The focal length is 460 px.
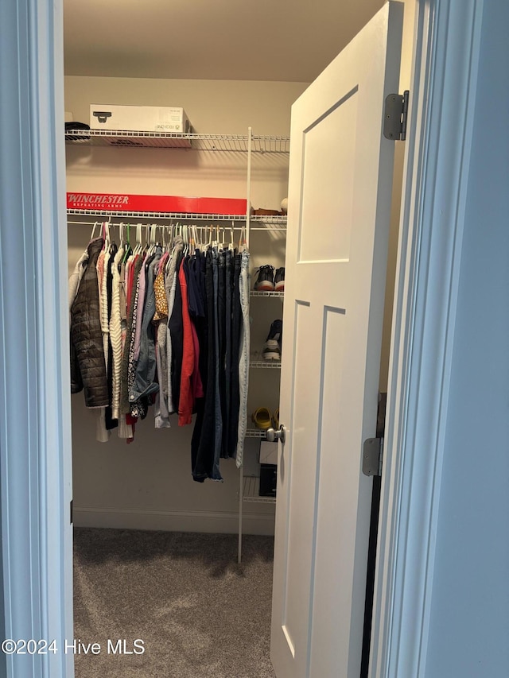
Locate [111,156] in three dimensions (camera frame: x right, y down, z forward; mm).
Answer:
(-820, -1050, 2625)

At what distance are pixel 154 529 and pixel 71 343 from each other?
137 centimetres

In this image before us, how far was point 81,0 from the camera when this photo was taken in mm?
1767

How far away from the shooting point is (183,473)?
2828mm

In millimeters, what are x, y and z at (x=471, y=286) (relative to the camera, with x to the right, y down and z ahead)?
(435, -105, 917)

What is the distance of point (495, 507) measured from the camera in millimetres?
965

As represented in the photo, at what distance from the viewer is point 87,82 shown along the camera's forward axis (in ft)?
8.40

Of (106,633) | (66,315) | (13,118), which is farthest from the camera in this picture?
(106,633)

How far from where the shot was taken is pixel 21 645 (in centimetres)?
88

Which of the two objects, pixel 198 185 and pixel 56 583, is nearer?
pixel 56 583

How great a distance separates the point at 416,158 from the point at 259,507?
2394mm

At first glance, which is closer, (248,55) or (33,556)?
(33,556)

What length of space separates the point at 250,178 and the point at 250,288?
66 cm

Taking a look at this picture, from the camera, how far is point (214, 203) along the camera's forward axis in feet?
8.05

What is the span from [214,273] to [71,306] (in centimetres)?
71

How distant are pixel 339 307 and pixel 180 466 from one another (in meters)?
1.94

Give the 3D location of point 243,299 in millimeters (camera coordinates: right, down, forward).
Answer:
(-53, -195, 2244)

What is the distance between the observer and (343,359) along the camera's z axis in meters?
1.20

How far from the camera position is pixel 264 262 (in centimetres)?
268

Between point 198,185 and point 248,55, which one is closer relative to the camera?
point 248,55

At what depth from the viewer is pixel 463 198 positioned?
2.90 feet

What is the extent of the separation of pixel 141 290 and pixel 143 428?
0.99 m

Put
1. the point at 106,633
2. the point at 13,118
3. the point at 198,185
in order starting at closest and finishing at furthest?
1. the point at 13,118
2. the point at 106,633
3. the point at 198,185
